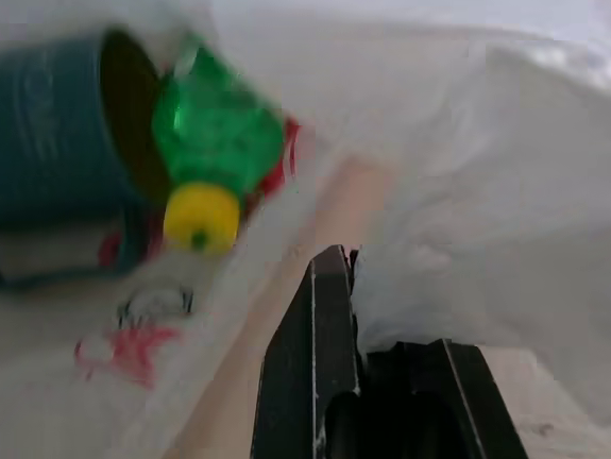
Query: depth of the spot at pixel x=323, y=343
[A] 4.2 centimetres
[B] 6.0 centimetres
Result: B
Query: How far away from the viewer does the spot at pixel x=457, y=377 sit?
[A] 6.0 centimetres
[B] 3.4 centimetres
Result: A
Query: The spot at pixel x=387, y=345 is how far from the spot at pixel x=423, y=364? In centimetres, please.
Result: 0.6 centimetres
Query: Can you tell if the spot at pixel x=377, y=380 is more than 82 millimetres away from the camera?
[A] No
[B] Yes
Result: A
